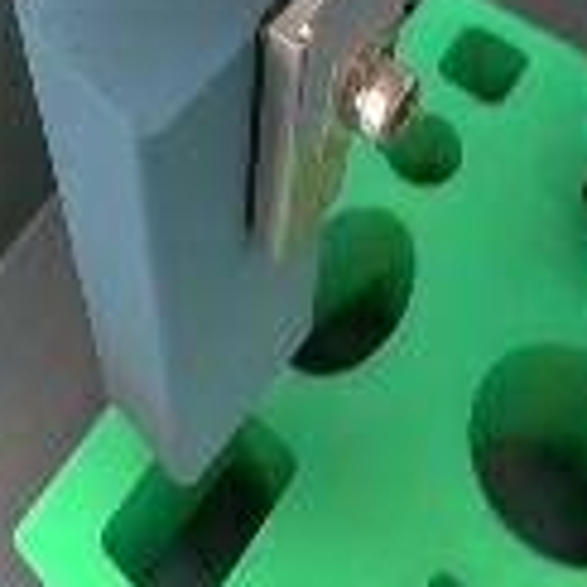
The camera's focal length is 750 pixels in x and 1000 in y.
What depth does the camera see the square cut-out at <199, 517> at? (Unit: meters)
0.264m
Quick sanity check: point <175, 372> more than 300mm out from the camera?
no
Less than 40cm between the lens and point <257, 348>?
yes
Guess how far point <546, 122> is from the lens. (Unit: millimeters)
277mm
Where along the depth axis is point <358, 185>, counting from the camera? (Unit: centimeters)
26.6cm
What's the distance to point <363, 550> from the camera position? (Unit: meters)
0.212m
